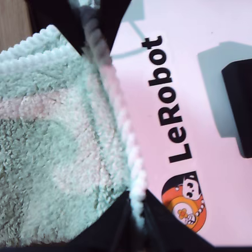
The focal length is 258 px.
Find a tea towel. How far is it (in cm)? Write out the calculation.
Location: (27, 148)
Endpoints: (5, 50), (40, 242)
Apparent size = √((40 − 5)² + (242 − 50)²) = 195 px
Physical size ≈ 14.2 cm
Depth = focal length × physical size / apparent size = 258 × 14.2 / 195 = 18.8 cm
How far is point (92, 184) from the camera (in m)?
0.179
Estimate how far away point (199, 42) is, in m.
0.234
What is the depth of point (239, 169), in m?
0.223
